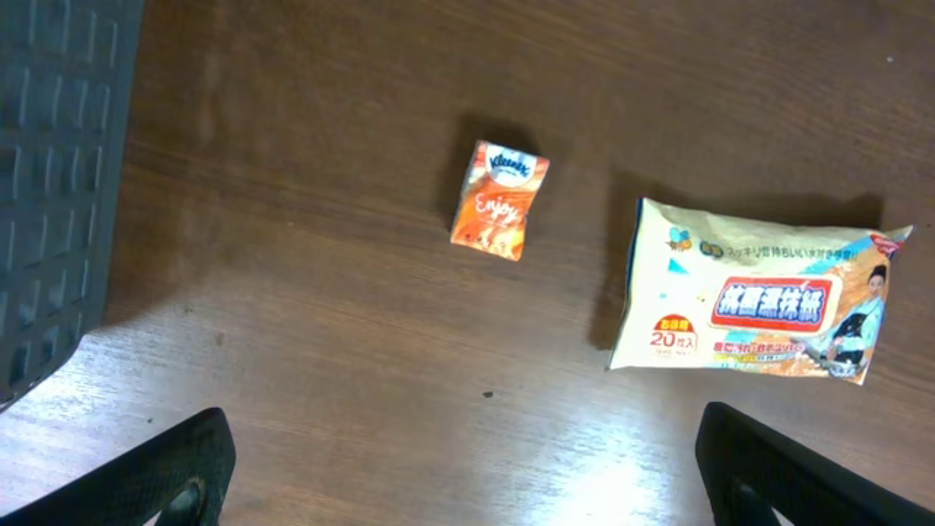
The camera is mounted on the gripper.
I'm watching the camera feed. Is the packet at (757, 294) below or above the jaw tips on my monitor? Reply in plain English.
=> The packet at (757, 294) appears above the jaw tips in the shot.
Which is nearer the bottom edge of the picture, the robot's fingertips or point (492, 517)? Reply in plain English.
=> Point (492, 517) is closer to the bottom edge than the robot's fingertips.
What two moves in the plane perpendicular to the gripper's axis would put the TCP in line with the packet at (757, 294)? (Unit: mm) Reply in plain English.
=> To line the gripper up with the packet at (757, 294) in its own frame, it should move 213 mm to the right and 102 mm down.
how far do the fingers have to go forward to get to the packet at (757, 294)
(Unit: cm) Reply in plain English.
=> Along where the gripper points, the separation between its tips and the packet at (757, 294) is 23.3 cm.
